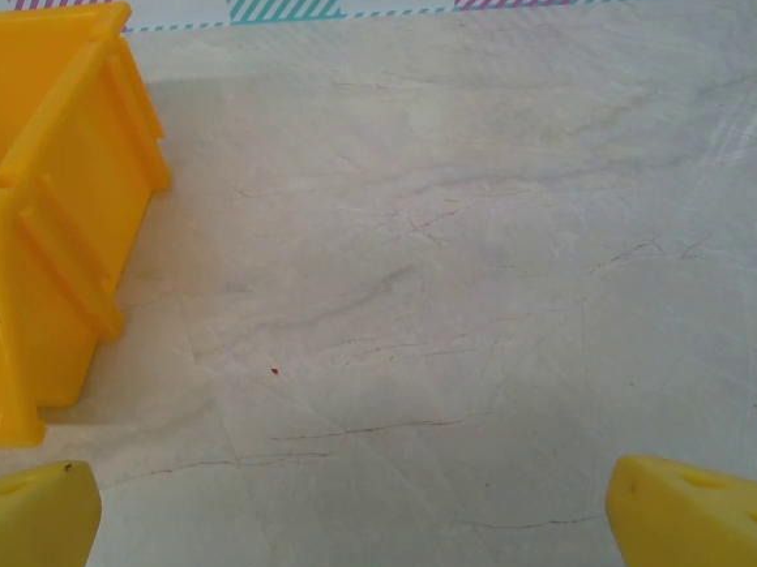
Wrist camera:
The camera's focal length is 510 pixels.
**Question:** Is the orange bin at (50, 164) positioned less than 72 mm from the arm's fingertips?
**Answer:** Nope.

